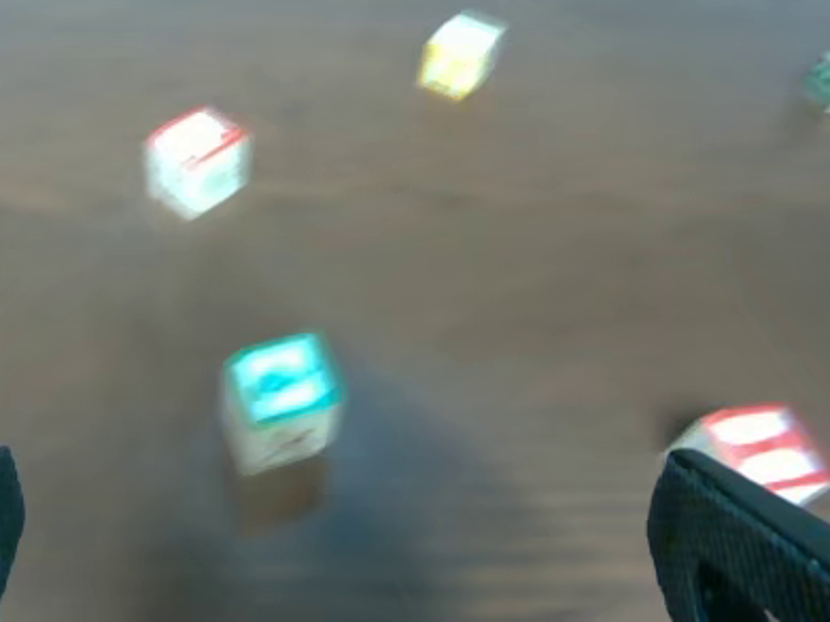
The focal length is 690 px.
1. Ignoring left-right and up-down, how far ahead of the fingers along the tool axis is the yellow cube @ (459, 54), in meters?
~0.324 m
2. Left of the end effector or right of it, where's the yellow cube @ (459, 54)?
right
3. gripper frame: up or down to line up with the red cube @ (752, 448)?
down
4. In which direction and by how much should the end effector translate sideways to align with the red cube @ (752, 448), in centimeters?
14.3 cm right
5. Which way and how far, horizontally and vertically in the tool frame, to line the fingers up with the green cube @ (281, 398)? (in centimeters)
1.5 cm left, 7.0 cm down
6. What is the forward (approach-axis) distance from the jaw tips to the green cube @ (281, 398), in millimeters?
~105 mm
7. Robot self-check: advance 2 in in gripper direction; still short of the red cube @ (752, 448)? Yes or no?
yes
